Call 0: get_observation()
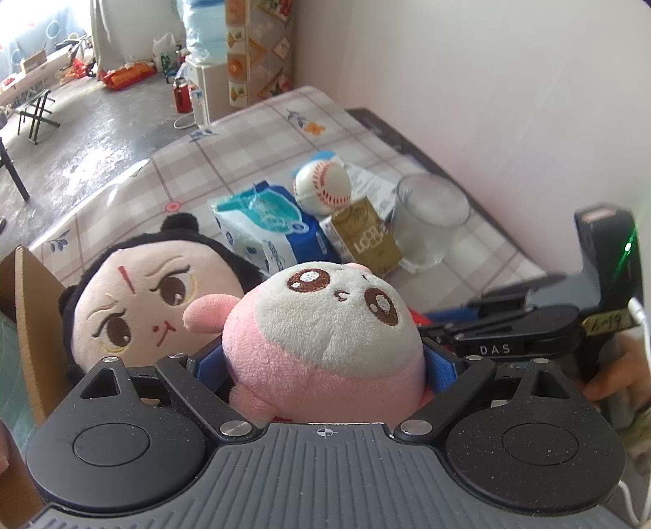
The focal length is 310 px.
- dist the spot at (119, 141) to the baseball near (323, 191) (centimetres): 138.9
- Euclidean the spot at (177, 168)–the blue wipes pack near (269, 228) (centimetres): 21.5
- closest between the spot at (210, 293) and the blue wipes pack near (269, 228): spot at (210, 293)
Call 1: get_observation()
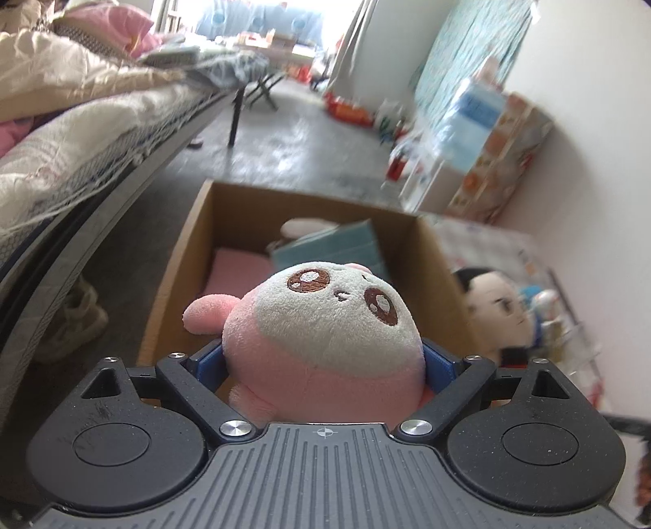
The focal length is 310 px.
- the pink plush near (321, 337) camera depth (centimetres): 9.0
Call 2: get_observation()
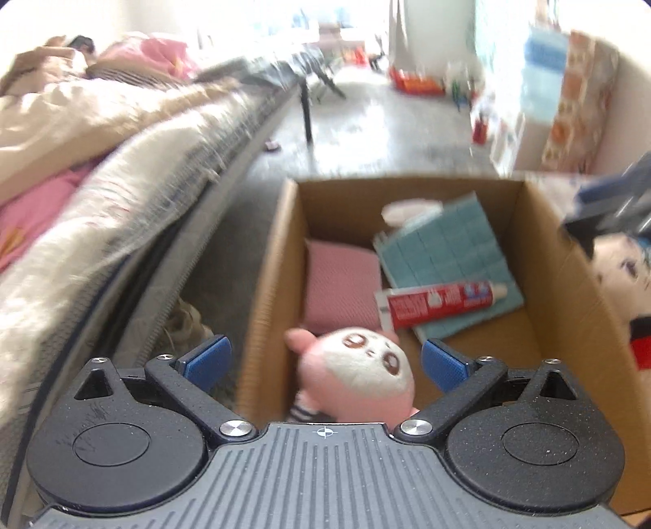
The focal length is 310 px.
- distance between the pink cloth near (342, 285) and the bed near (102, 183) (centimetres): 33.8
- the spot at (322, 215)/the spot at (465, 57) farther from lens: spot at (465, 57)
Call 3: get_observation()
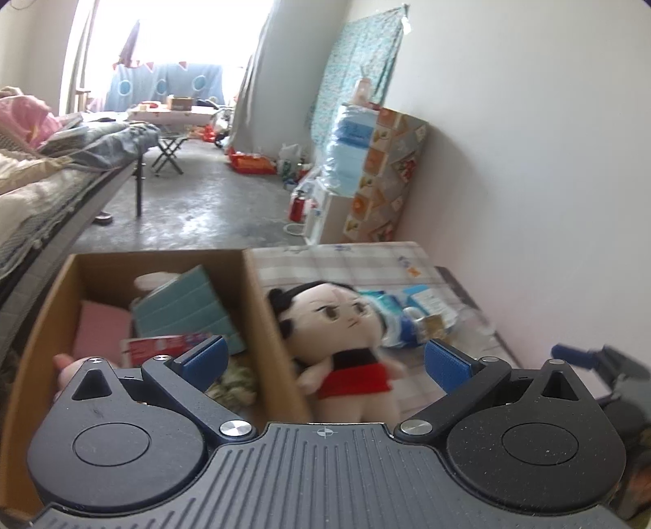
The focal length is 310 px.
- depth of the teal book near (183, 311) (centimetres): 39.9
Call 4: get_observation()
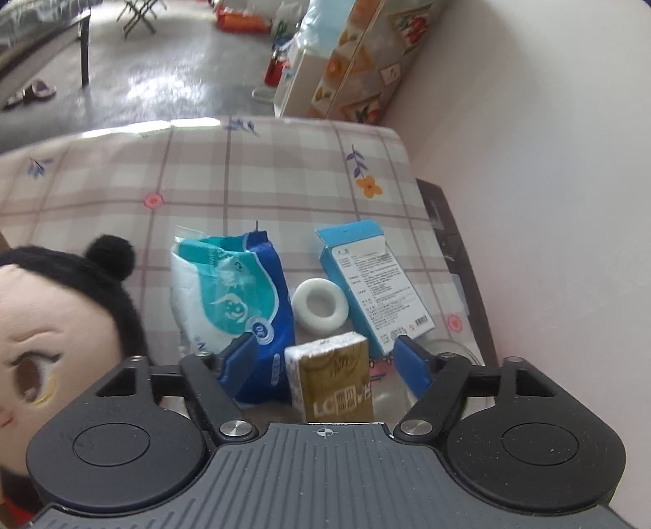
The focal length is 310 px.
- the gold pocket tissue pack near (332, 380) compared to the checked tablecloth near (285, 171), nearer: gold pocket tissue pack
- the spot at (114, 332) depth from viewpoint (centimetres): 12.1
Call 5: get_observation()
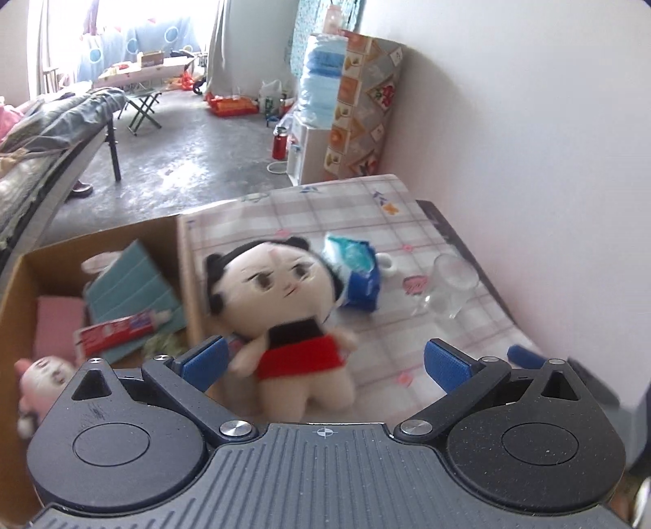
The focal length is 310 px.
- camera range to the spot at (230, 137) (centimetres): 179.5
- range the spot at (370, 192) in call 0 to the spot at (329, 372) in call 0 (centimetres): 28.8
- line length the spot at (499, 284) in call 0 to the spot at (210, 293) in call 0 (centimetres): 29.0
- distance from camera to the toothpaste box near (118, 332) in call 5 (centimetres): 31.1
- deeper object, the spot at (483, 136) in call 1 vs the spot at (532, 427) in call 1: spot at (483, 136) in call 1
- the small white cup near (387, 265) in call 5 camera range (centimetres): 50.3
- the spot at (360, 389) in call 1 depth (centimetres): 8.8
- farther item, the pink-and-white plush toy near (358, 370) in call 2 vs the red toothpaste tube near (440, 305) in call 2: red toothpaste tube
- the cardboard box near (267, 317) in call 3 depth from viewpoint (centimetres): 31.7
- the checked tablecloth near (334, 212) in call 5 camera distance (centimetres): 58.9
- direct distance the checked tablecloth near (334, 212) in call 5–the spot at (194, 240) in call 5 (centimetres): 26.8
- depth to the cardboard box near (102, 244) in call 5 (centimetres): 33.3
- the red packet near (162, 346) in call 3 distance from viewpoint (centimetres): 34.0
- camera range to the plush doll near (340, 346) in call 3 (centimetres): 34.0
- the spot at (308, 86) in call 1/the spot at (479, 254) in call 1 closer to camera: spot at (479, 254) in call 1
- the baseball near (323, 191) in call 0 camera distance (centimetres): 27.4
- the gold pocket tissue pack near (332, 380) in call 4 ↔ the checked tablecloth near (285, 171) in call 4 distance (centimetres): 23.2
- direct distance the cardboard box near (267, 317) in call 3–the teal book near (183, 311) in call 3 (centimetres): 16.3
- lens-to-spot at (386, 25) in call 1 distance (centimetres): 186.3
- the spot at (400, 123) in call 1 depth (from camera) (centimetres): 220.1
